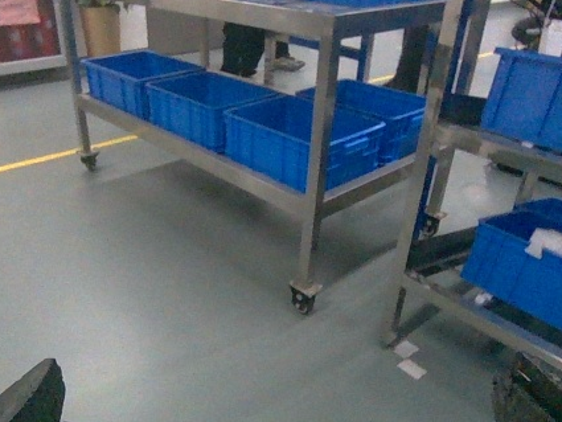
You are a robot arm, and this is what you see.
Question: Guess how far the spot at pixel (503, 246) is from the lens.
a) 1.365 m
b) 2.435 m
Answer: a)

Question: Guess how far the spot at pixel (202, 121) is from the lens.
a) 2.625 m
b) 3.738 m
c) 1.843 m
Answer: c)

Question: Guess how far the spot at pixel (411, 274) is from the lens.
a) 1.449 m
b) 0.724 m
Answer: a)

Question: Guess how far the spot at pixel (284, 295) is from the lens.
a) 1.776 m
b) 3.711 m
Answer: a)

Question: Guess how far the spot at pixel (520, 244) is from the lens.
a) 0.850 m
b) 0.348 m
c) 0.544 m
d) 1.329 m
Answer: d)

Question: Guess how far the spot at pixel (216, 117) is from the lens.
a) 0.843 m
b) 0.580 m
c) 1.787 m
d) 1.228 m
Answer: c)

